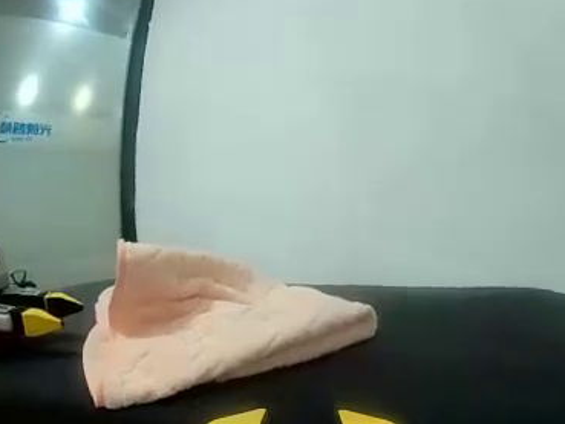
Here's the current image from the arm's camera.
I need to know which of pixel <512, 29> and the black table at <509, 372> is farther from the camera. pixel <512, 29>
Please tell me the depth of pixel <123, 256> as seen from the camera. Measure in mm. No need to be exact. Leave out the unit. 241
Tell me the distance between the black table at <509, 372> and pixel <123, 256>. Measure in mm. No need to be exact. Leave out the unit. 315
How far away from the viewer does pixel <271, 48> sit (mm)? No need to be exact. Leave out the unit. 751
